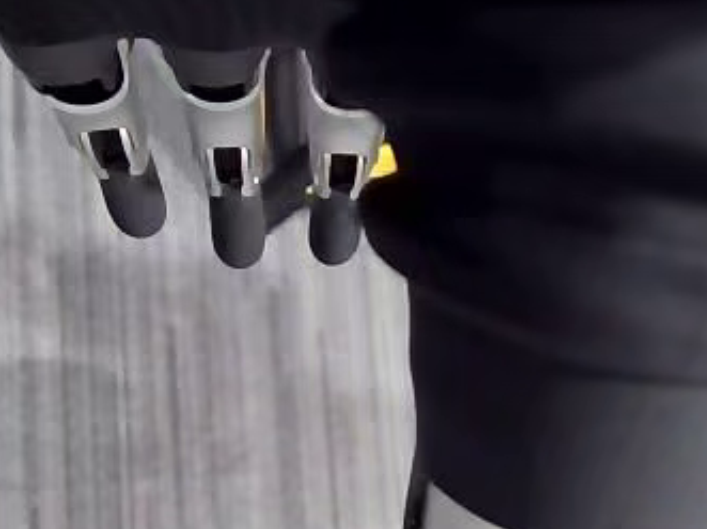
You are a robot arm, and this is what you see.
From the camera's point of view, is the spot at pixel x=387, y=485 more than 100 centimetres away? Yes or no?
no
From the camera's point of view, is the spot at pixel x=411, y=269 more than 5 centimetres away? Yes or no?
yes
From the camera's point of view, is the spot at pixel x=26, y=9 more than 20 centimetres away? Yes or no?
no
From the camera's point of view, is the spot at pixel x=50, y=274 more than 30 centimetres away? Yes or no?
yes
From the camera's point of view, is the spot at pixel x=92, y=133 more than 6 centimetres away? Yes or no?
yes
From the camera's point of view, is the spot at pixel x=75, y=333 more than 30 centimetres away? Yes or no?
yes
